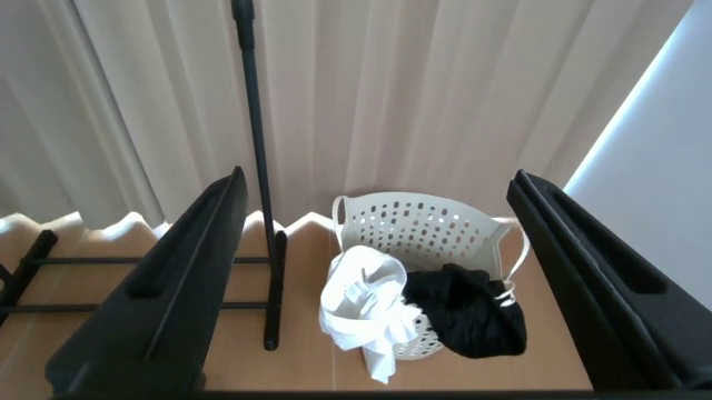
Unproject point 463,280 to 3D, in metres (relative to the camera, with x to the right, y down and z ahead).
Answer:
(0.238, 0.174, 0.789)

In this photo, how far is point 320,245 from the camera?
1.28 metres

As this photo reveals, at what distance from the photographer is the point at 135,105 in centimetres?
92.1

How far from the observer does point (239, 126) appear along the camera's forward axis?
103.6 cm

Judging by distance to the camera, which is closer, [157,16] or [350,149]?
[157,16]

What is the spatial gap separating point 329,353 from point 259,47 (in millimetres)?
813

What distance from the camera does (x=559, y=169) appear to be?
1.22m

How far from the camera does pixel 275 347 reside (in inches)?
39.14

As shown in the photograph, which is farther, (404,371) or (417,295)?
(404,371)

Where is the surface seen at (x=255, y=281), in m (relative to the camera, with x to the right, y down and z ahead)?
(-0.309, 0.255, 1.142)

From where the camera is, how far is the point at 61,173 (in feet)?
3.36

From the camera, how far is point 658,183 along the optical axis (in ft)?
3.13

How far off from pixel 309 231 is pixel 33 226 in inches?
36.37

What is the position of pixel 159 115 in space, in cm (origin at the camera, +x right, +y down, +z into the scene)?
(-52.0, -23.0, 97.0)

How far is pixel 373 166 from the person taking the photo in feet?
3.82

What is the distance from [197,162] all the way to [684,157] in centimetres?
130.3

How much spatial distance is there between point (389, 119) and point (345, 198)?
0.956ft

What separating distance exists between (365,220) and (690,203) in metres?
0.80

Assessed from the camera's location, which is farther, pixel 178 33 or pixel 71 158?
pixel 71 158

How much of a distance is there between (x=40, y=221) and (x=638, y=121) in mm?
1867

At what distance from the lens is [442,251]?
1.11 meters
